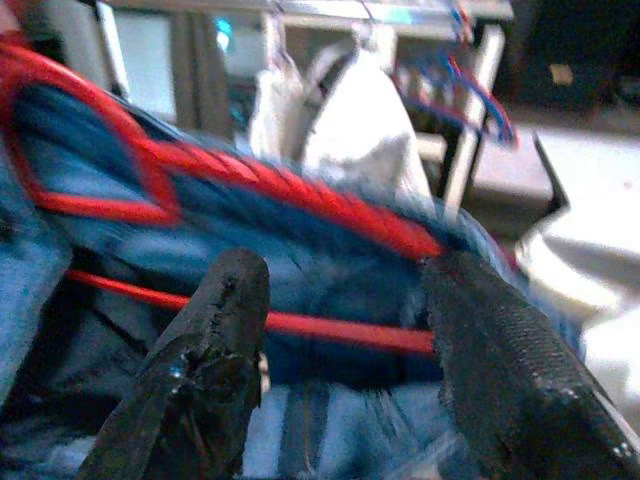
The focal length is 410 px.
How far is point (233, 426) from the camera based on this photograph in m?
0.067

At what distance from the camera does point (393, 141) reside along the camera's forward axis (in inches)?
23.63

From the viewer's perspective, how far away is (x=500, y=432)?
6.3cm

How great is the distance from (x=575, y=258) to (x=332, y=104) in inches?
15.90

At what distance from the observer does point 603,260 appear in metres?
0.363

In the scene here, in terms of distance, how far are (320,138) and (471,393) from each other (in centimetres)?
58.2

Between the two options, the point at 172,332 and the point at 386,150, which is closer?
the point at 172,332

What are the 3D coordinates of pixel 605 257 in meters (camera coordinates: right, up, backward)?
(0.257, -0.020, -0.361)

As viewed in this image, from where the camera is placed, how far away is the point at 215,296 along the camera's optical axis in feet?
0.243

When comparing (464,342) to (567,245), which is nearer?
(464,342)

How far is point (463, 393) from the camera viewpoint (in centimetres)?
7.4

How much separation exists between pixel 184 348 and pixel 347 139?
579 millimetres

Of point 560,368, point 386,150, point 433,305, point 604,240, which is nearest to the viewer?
point 560,368

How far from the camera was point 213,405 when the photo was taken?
62 millimetres

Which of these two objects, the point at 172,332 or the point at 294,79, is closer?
the point at 172,332

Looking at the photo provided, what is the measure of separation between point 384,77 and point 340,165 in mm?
148

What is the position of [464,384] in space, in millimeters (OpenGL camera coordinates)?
(26, -27, -74)

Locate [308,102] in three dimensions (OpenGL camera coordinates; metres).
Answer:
(-0.022, 0.239, -0.721)

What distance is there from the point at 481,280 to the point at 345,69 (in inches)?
24.68

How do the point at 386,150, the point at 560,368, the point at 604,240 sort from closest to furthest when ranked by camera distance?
the point at 560,368
the point at 604,240
the point at 386,150

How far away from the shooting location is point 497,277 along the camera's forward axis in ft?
0.261

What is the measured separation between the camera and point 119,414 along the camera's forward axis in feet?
0.194
